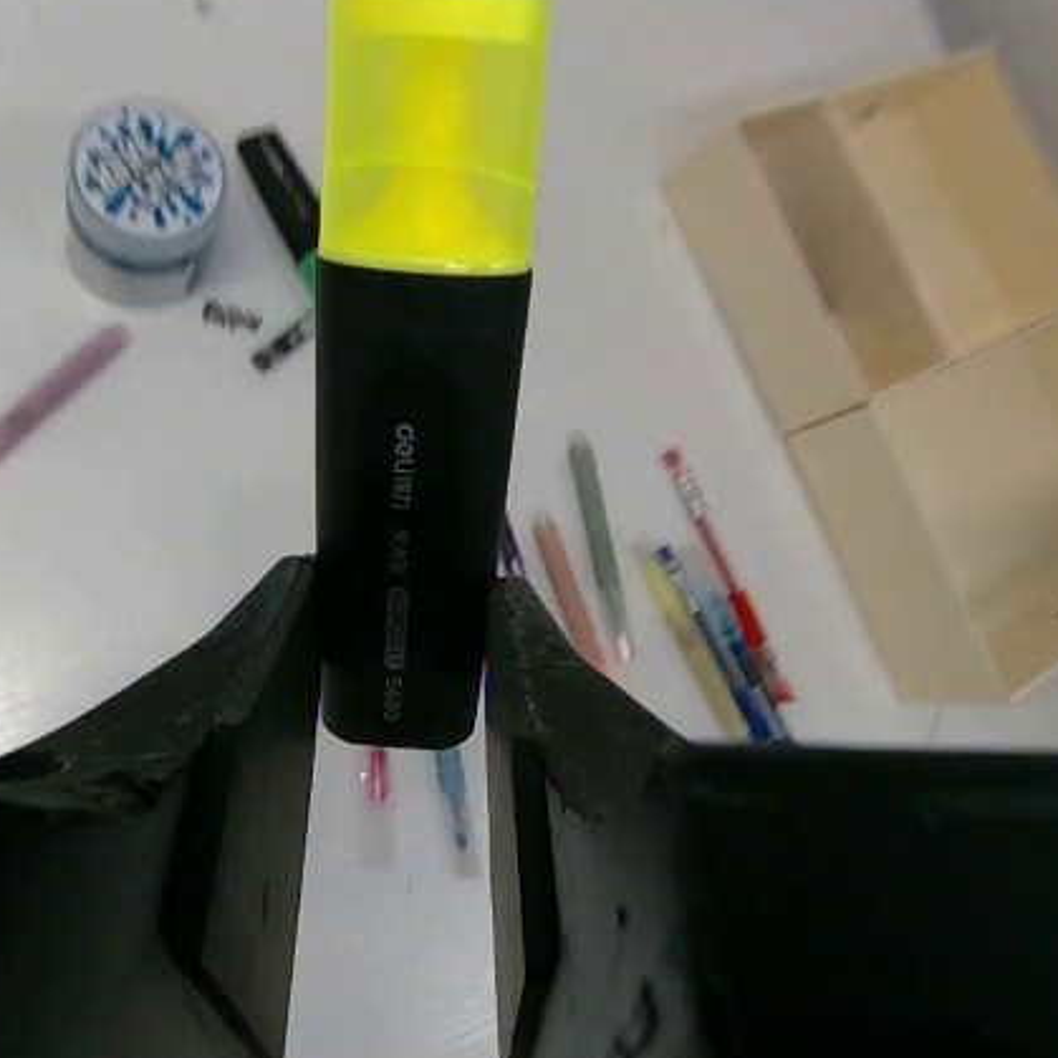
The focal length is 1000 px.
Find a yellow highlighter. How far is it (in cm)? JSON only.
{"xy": [435, 71], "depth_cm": 11.0}
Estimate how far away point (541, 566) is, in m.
0.50
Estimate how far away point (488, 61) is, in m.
0.11
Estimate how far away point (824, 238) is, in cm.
58.5
